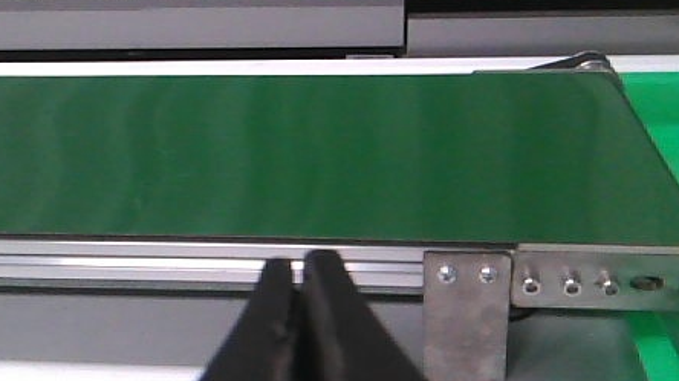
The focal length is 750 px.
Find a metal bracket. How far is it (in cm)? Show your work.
Location: (464, 280)
Endpoints: (425, 316), (508, 316)
Size in the image = 508 − 425 = 83 px
Actual size ≈ 3.2 cm
Depth = focal length × actual size ÷ size in the image = 750 × 3.2 ÷ 83 = 28.9 cm
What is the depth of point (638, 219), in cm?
29.8
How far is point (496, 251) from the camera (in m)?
0.289
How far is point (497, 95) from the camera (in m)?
0.398
